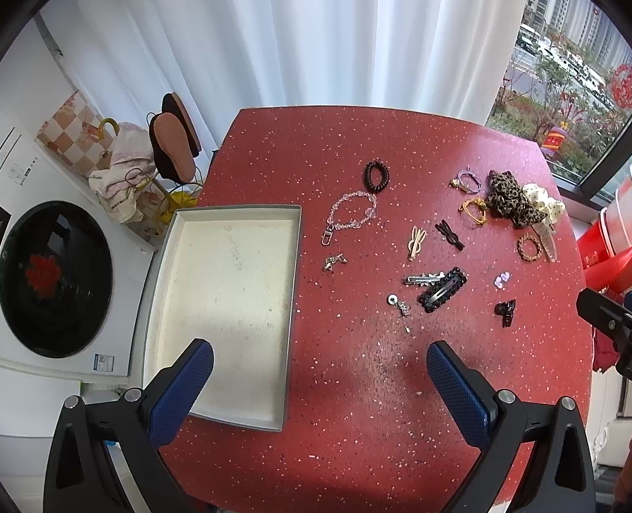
Q: Out of point [245, 391] and point [518, 162], which is closer in?
A: point [245, 391]
Q: How far is the red speckled table at [357, 399] from me, looking through this camera?
A: about 27.2 cm
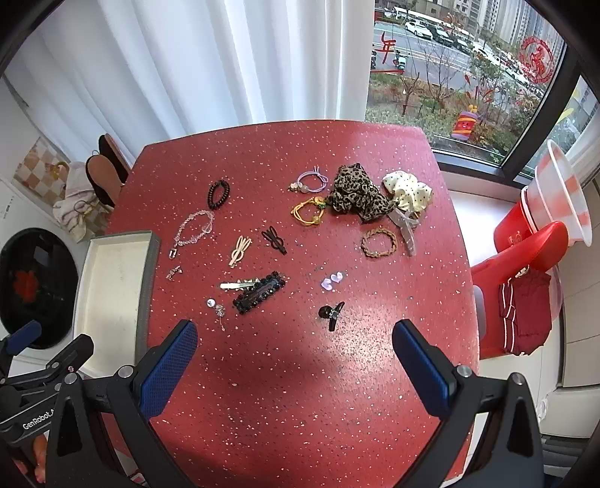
Q: Out of point [179, 407] and point [267, 103], which is closer in?
A: point [179, 407]
Q: How far is point [313, 270] from me, looking through this camera?
A: about 34.2 cm
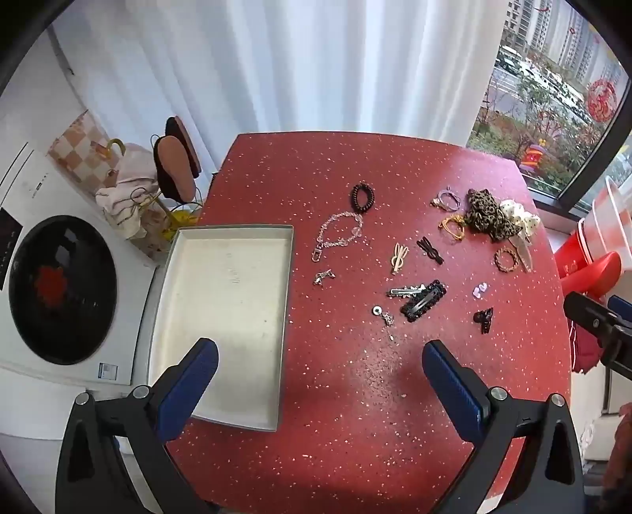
Q: Out of point [122, 282] and point [315, 357], which is closer in?
A: point [315, 357]
Q: How far is the red desk at [355, 395] from me, looking through this camera?
A: about 29.1 cm
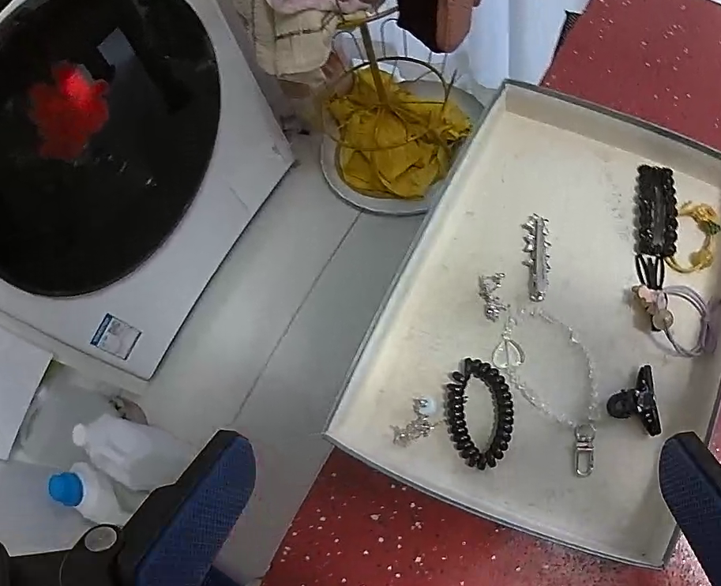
Q: Out of point [467, 336] and point [420, 189], which is closer in?
A: point [467, 336]
Q: How far is point [197, 33] from me, looking through this camera?
A: about 67.5 cm
